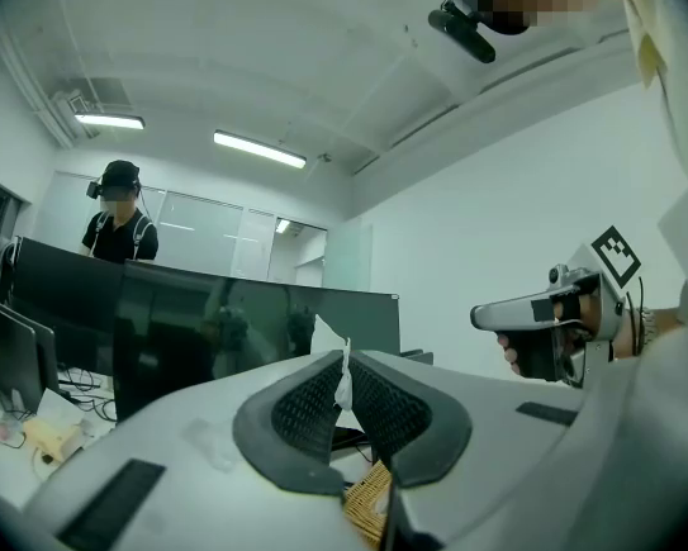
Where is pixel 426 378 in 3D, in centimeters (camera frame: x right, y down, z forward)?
(3.5, 4.4, 7.3)

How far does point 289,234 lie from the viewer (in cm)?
299.9

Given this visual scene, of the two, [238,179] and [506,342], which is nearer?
[506,342]

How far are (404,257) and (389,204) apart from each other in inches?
31.79

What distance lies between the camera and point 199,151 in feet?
6.843

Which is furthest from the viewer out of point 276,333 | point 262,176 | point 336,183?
point 336,183

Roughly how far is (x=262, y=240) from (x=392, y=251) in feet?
6.030

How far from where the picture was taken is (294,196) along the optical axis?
2.871m

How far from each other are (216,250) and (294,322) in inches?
101.65

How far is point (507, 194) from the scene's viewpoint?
1128 millimetres

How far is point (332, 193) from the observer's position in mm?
3196

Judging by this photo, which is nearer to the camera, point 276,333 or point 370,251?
point 276,333

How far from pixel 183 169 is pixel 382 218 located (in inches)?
116.91

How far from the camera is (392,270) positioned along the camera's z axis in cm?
211.0

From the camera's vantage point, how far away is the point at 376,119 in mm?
2164

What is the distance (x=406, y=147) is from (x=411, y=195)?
2.877 ft

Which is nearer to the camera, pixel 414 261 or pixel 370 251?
pixel 414 261

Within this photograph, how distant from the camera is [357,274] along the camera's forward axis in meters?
2.555

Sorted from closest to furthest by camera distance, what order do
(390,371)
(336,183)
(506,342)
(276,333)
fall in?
(390,371)
(506,342)
(276,333)
(336,183)

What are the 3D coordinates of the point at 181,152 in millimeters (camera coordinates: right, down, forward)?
(-2415, -1772, 1946)

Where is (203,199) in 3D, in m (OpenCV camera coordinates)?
(-1.998, -1.044, 2.192)

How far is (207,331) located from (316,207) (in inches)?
119.99

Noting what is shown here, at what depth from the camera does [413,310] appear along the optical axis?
1.775 metres
